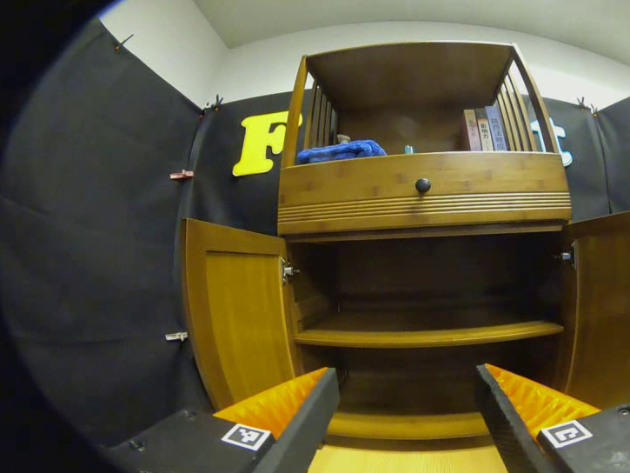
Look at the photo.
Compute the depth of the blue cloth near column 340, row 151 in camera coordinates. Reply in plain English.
Estimated at 0.576 metres.
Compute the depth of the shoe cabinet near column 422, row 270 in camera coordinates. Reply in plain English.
Estimated at 0.809 metres.
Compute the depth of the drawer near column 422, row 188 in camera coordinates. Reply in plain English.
Estimated at 0.439 metres.
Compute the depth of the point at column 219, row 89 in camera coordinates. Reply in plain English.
Estimated at 1.349 metres.
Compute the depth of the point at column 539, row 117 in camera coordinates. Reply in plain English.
Estimated at 0.395 metres.
